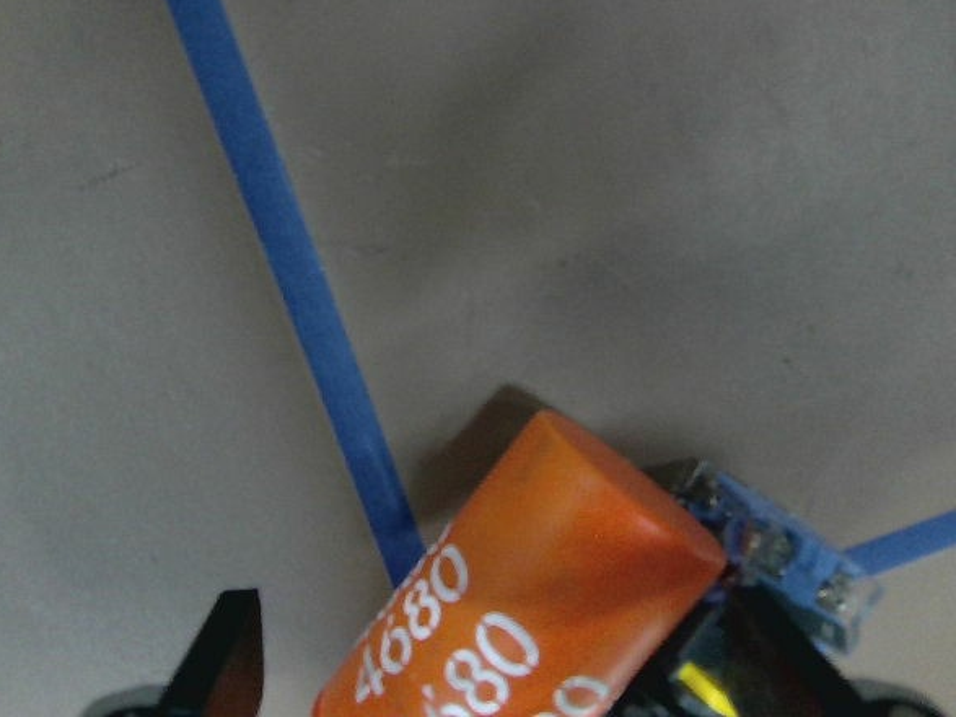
In the end effector's frame, what displacement reaches the orange cylinder? Round it.
Answer:
Go 1 cm to the right, 2 cm up and 3 cm back.
